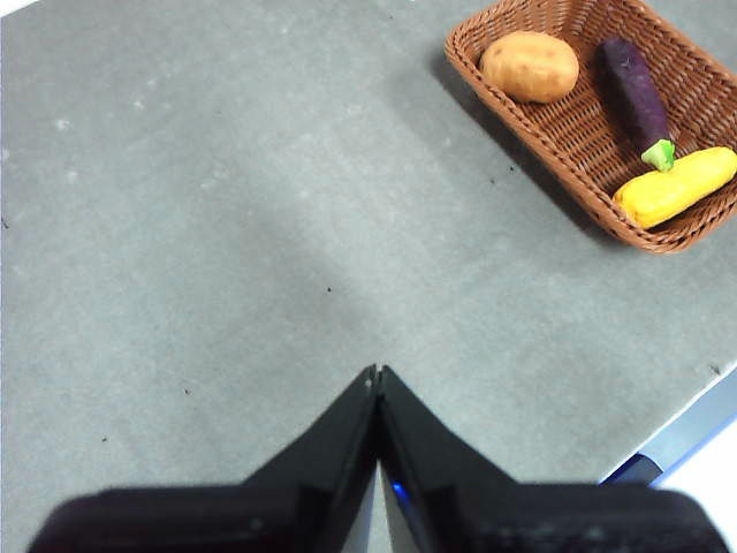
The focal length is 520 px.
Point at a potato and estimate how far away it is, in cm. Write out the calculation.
Location: (531, 66)
Endpoints: (479, 62), (579, 71)
Size in the image = √((579 − 479)² + (71 − 62)²) = 100 px
Physical size ≈ 9.4 cm
Depth = focal length × physical size / size in the image = 520 × 9.4 / 100 = 48.9 cm
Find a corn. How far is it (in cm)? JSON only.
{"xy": [675, 187], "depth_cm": 44.0}
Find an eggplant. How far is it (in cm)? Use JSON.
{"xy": [636, 98], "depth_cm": 48.7}
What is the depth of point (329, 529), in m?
0.073
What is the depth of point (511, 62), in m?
0.497
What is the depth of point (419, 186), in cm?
51.3
